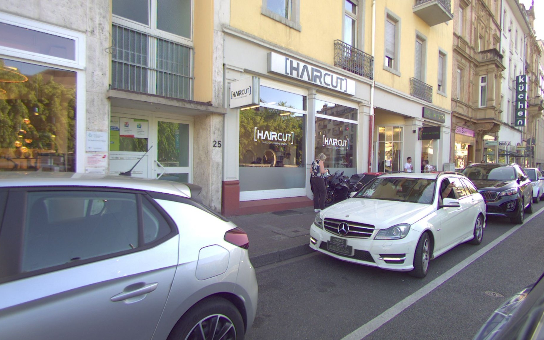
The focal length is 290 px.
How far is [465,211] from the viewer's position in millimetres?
5254

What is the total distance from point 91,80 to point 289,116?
36.0 feet

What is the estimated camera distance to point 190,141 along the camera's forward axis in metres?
7.48

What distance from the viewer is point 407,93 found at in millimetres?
13208

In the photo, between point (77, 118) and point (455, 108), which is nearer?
point (77, 118)

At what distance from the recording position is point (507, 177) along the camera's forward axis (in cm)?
882

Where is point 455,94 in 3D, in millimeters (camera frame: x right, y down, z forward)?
(11064, -4393, 17769)

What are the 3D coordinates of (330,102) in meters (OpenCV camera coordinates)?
(2.35, -2.61, 11.81)

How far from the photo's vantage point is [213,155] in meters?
6.96

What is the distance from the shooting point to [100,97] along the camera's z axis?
5.33m

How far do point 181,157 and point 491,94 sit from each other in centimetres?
2149

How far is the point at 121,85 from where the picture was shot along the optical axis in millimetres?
6334

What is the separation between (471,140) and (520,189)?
1341 cm

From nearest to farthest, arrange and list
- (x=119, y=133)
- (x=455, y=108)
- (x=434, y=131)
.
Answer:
(x=119, y=133) → (x=434, y=131) → (x=455, y=108)

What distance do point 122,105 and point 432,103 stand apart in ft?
48.3

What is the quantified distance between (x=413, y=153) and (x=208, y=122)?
37.3 ft

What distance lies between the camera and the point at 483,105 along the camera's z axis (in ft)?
66.3

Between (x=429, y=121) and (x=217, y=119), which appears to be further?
(x=429, y=121)

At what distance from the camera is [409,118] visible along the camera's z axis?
14610 millimetres

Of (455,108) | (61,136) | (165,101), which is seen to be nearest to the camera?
(61,136)

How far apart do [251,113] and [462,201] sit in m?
10.4

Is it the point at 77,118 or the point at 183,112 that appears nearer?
the point at 77,118

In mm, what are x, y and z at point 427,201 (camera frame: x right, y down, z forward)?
(2465, 478, 4689)
